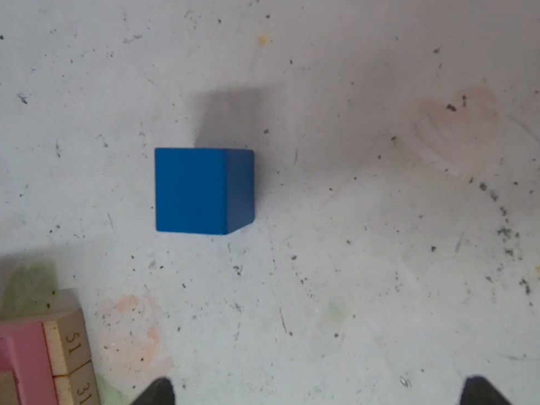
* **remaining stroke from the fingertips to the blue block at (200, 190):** 6.1cm
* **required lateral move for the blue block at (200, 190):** Left
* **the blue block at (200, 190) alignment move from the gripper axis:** Left by 4.2cm, up by 2.5cm
